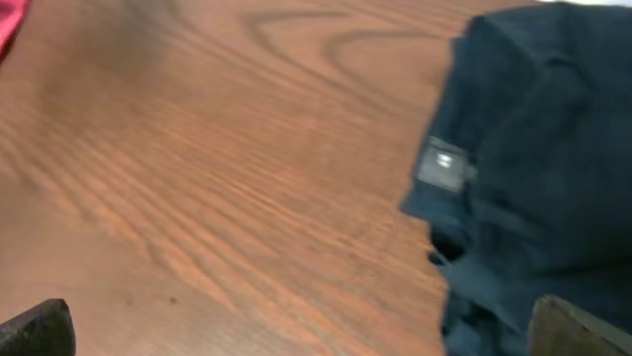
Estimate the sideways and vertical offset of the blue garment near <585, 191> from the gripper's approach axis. Right by 17.3cm and down by 5.8cm
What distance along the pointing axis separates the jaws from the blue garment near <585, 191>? 17.6cm
